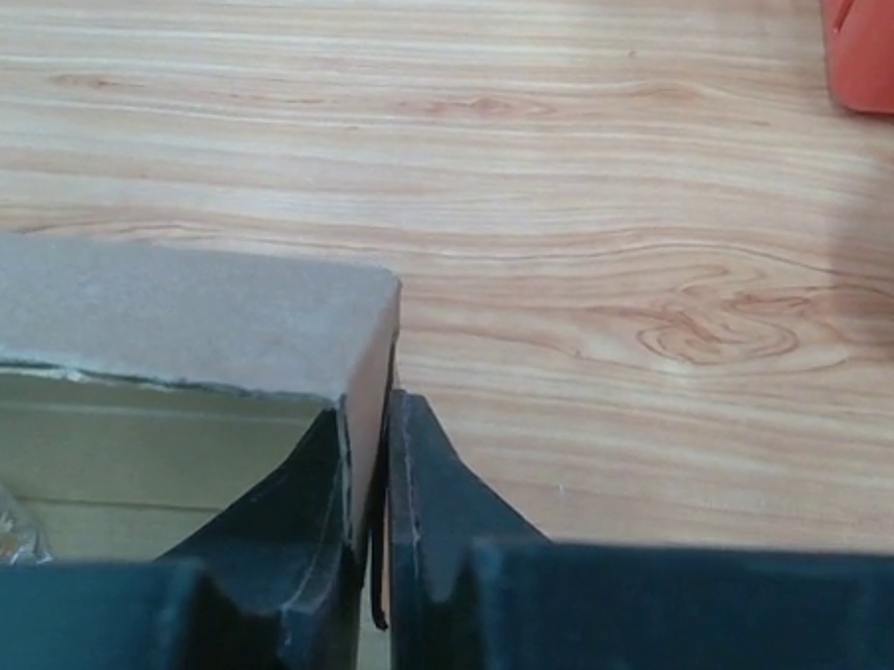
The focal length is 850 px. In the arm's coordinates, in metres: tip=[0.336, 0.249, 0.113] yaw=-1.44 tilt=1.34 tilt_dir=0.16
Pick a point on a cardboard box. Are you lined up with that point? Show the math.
Cardboard box: pixel (121, 372)
Going straight down, the gripper lands at: (339, 421)
Gap right in the image ≈ -0.020 m
Gap up in the image ≈ -0.009 m, after correcting for the viewing angle (in raw pixels, the point is above the landing spot)
Image right, in the arm's axes = (cos(yaw), sin(yaw)) = (cos(-1.44), sin(-1.44)) = (0.130, -0.991)
Image up, in the arm's axes = (-sin(yaw), cos(yaw)) = (0.991, 0.130)
Move = gap right * image right + gap up * image up = -0.020 * (0.130, -0.991) + (-0.009) * (0.991, 0.130) = (-0.012, 0.019) m
New position = tip + move = (0.336, 0.249) + (-0.012, 0.019) = (0.324, 0.268) m
Length of the move = sqrt((-0.012)^2 + 0.019^2) = 0.022 m
Lined up (within 0.02 m)? 0.022 >= 0.02, so no
